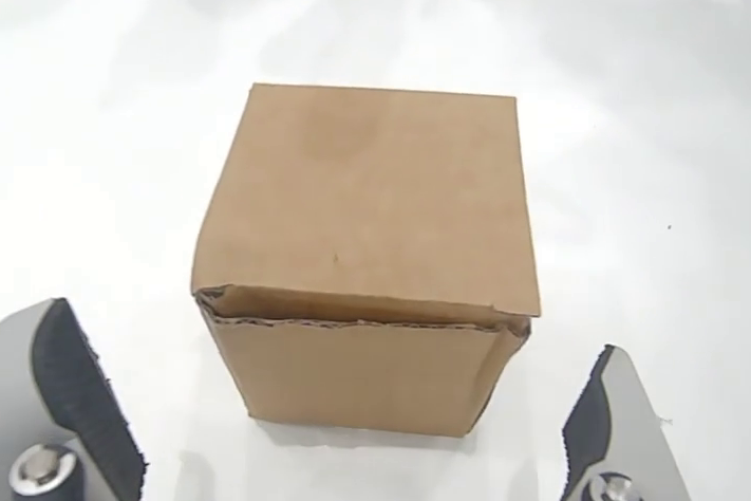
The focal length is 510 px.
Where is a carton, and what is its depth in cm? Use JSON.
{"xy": [367, 256], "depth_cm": 12.1}
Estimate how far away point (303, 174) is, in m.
0.135
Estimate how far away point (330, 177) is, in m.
0.134
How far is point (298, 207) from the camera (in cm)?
12.9
